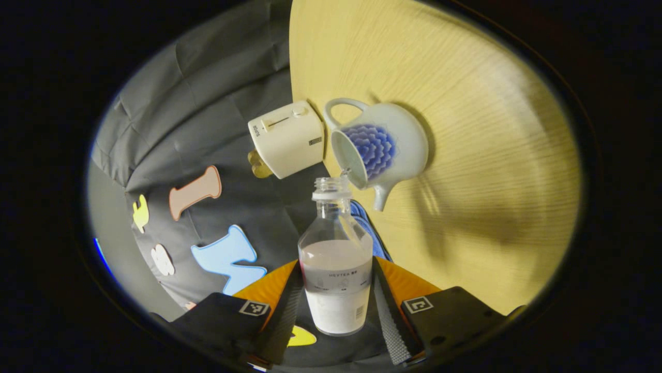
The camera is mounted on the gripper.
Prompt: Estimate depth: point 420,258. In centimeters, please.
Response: Roughly 23.7 centimeters

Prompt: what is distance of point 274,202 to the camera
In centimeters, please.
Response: Roughly 54.8 centimeters

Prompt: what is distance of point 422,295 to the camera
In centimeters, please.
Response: Roughly 7.0 centimeters

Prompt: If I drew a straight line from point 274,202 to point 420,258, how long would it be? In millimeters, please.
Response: Roughly 479 millimeters

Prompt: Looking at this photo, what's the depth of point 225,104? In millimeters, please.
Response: Roughly 366 millimeters

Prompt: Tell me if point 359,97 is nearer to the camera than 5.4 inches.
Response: No

